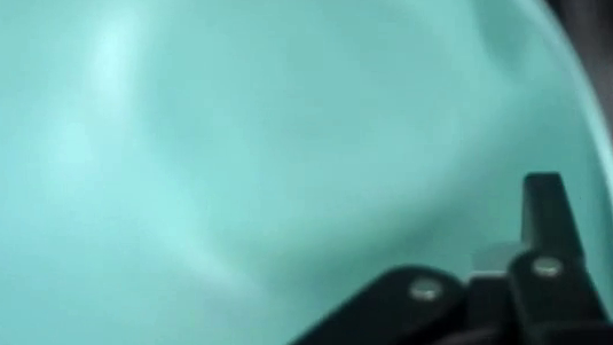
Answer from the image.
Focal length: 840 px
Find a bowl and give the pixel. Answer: (x=175, y=65)
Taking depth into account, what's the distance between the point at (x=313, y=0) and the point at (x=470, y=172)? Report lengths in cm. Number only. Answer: 5.5
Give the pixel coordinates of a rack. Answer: not in the image
